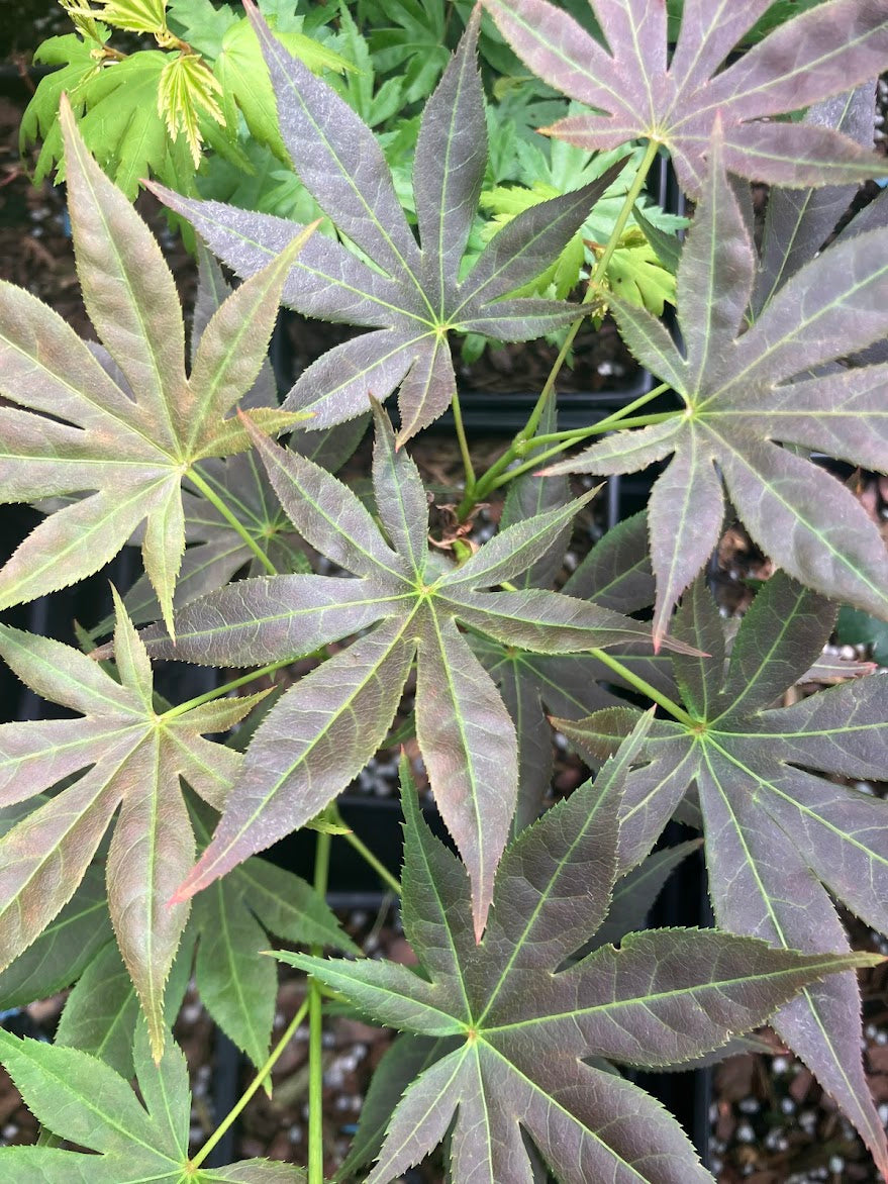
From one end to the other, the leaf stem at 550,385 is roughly 0.075 metres.
